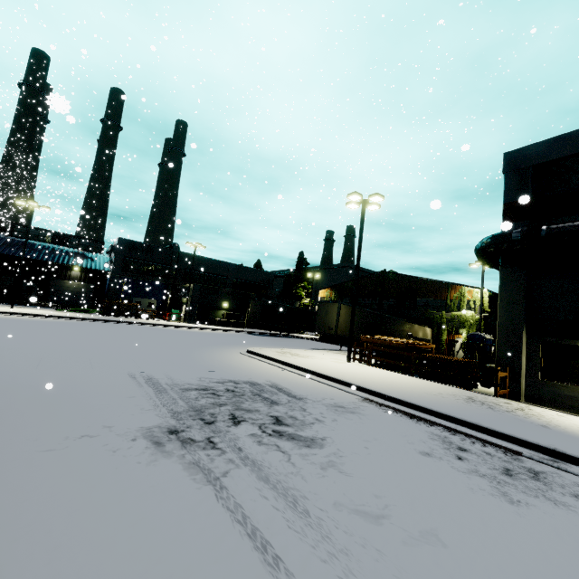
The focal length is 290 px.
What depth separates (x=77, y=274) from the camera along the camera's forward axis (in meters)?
41.4

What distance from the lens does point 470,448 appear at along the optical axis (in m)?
6.43

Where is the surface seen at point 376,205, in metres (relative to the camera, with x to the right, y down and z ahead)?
(5.43, -5.20, 18.00)

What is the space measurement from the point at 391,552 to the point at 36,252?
46.7 metres

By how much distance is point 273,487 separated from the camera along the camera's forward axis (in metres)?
4.05

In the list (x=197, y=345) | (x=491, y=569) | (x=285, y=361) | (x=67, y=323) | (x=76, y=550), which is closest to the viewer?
(x=76, y=550)

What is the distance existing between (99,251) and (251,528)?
52.3 metres

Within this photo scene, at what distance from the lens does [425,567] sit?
296cm

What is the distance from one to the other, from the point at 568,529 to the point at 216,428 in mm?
5579

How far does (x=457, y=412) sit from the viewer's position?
326 inches

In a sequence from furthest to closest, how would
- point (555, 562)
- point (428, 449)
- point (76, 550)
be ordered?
point (428, 449)
point (555, 562)
point (76, 550)

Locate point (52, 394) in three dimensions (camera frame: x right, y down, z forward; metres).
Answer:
(-5.42, 2.41, 6.61)

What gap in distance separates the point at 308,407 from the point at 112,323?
25.0 metres

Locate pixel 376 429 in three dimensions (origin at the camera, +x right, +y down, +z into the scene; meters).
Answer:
(2.09, 3.34, 6.91)

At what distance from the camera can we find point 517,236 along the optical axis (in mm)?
11656

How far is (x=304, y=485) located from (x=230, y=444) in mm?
1615

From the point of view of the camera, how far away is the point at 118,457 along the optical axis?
4.33 meters

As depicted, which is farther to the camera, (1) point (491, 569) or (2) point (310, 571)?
(1) point (491, 569)

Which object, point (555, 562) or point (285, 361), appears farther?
point (285, 361)

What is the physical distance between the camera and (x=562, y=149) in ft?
38.7

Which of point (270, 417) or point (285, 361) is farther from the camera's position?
point (285, 361)

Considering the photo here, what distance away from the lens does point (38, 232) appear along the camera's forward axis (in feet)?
135

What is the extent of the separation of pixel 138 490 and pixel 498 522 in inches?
185
